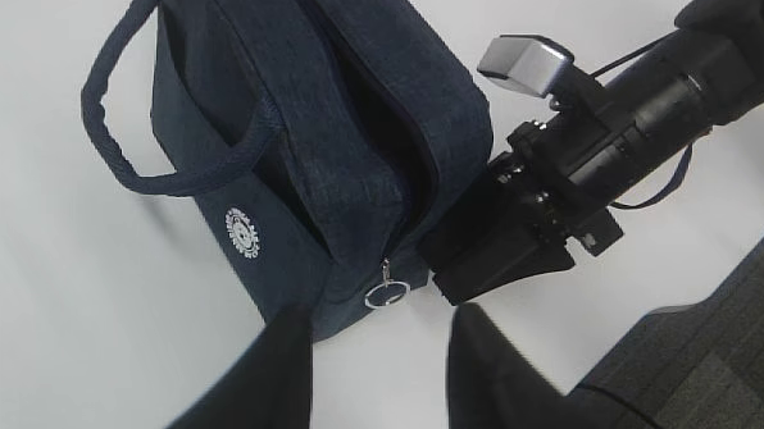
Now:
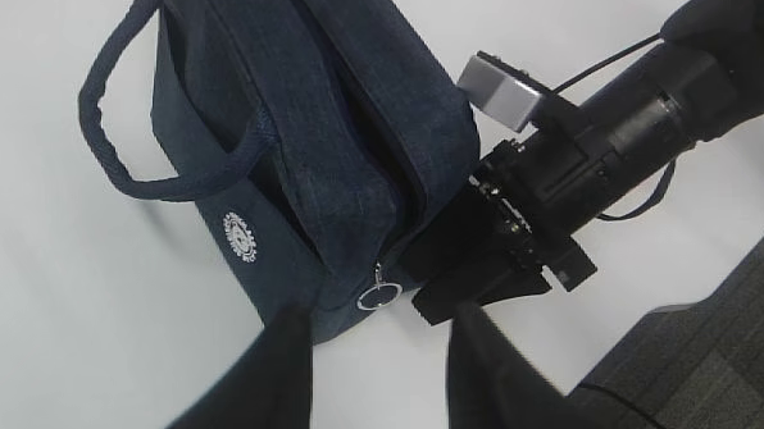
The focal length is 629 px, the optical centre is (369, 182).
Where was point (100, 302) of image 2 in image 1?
[100, 301]
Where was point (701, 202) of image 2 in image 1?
[701, 202]
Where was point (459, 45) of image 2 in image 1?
[459, 44]
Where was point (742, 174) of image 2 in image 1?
[742, 174]
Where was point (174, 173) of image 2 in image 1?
[175, 170]
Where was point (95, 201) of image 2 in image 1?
[95, 200]
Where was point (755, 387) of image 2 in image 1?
[753, 388]
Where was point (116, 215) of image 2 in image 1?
[115, 214]
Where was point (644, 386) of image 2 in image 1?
[642, 387]
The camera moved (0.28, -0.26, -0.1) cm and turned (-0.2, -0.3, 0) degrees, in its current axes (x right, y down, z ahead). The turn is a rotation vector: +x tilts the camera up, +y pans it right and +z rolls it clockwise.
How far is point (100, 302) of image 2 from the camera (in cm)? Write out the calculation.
In image 1: (100, 301)
Lens distortion: small
Without the rotation = (100, 301) rotated by (0.2, 0.3, 0) degrees = (104, 298)
Shift in x = 104 - 100 = 4 px, too small to triangulate
Depth by eye: about 42.8 cm
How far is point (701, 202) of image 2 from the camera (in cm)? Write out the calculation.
In image 1: (701, 202)
Lens distortion: small
Without the rotation = (701, 202) rotated by (0.2, 0.3, 0) degrees = (705, 200)
Shift in x = 705 - 701 = 4 px, too small to triangulate
Depth by eye: about 56.0 cm
